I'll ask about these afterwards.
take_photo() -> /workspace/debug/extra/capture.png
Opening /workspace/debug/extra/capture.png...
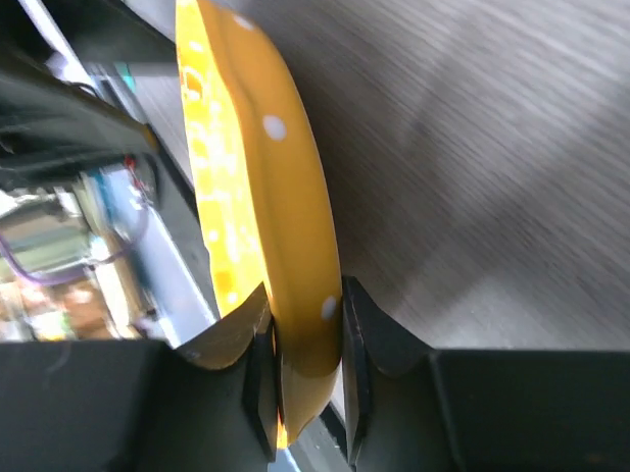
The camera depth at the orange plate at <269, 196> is 100 mm.
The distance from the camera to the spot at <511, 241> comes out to 113 mm.
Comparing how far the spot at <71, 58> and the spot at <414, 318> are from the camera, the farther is the spot at <71, 58>.
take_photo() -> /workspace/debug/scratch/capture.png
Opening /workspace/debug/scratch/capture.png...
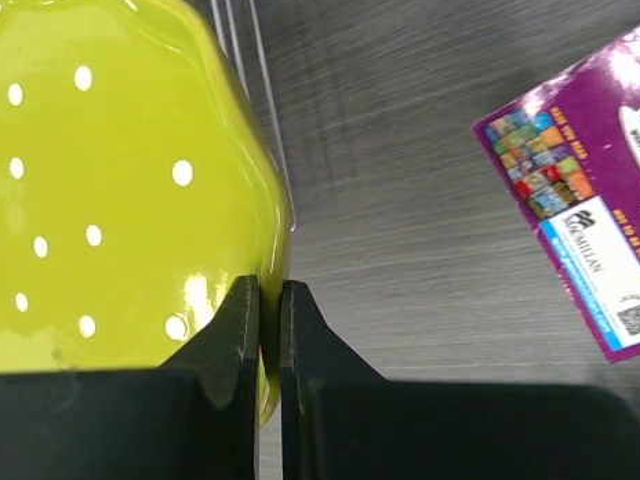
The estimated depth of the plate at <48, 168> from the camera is 177 mm.
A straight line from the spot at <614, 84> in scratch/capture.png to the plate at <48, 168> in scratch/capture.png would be 231 mm long.
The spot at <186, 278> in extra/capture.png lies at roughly 500 mm from the camera.
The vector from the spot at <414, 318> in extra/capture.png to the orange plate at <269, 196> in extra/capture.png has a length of 90 mm.
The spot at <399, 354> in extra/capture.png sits 75 mm from the camera.
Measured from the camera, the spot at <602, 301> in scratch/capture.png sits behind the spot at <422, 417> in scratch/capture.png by 222 mm.
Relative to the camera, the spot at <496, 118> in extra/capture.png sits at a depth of 104 mm.
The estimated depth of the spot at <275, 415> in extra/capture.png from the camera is 115 mm.
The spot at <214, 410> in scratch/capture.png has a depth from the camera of 53 mm.
